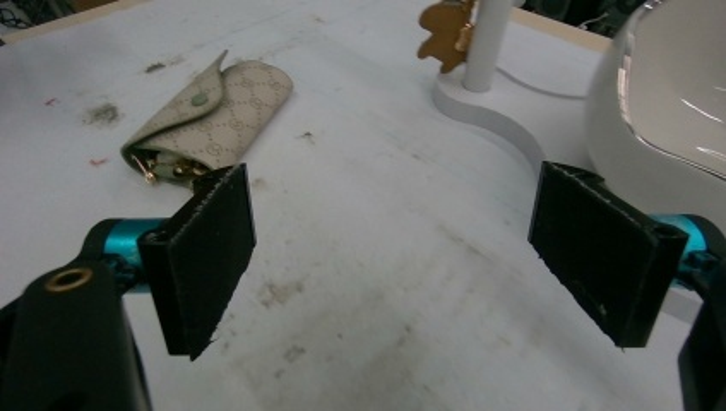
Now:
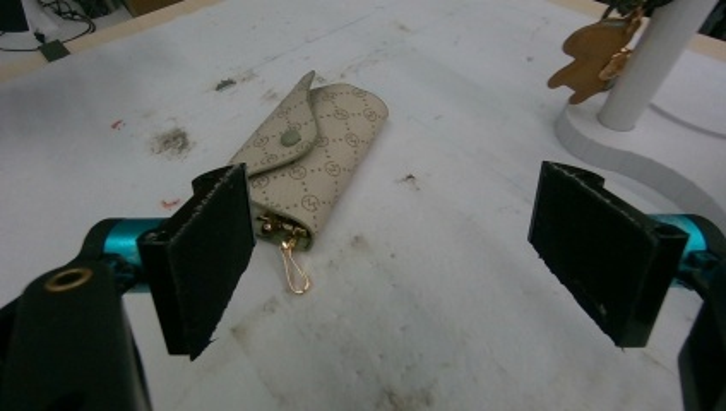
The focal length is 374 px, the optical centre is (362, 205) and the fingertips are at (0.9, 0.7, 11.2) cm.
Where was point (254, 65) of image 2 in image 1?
[182, 52]
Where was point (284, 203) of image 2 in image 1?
[191, 149]
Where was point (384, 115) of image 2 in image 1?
[288, 86]
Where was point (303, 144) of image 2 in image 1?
[210, 104]
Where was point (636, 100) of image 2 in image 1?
[485, 65]
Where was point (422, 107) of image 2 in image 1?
[325, 81]
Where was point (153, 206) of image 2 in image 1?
[82, 166]
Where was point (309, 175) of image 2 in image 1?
[214, 128]
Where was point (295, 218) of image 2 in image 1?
[200, 160]
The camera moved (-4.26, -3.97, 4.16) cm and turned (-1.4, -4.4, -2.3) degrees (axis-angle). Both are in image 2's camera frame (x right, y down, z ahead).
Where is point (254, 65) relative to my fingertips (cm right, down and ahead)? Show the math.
In image 1: (182, 52)
Lens distortion: small
Corrected for the turn = (182, 52) rotated by (1.4, 4.4, 2.3) degrees = (221, 40)
Parallax in x = 221 - 254 = -33 px
Pixels from centre = 221 - 362 = -141 px
Depth = (focal length * move right - pixels from centre * move ahead) / parallax = (374 * (-4.26) - (-141) * 4.16) / (-33) = (-1593.24 - (-586.56)) / (-33) = -1006.68 / (-33) = 30.5 cm
Right of the camera = (x - centre x) * depth / focal length = (254 - 362) * 30.5 / 374 = -8.8 cm
Down from the camera = (y - centre y) * depth / focal length = (65 - 205) * 30.5 / 374 = -11.4 cm
Offset = (right, down, depth) - fingertips = (-8.8, -11.4, 30.5) - (0.9, 0.7, 11.2) = (-9.7, -12.1, 19.3) cm
Would the fingertips close on that exact spot? no
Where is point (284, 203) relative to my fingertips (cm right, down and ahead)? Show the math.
In image 1: (191, 149)
Lens distortion: small
Corrected for the turn = (191, 149) rotated by (1.4, 4.4, 2.3) degrees = (226, 135)
Parallax in y = 135 - 203 = -68 px
Pixels from centre = 135 - 205 = -70 px
Depth = (focal length * move down - pixels from centre * move ahead) / parallax = (374 * (-3.97) - (-70) * 4.16) / (-68) = (-1484.78 - (-291.2)) / (-68) = -1193.58 / (-68) = 17.6 cm
Right of the camera = (x - centre x) * depth / focal length = (284 - 362) * 17.6 / 374 = -3.7 cm
Down from the camera = (y - centre y) * depth / focal length = (203 - 205) * 17.6 / 374 = -0.1 cm
Offset = (right, down, depth) - fingertips = (-3.7, -0.1, 17.6) - (0.9, 0.7, 11.2) = (-4.6, -0.8, 6.4) cm
Would the fingertips close on that exact spot? no
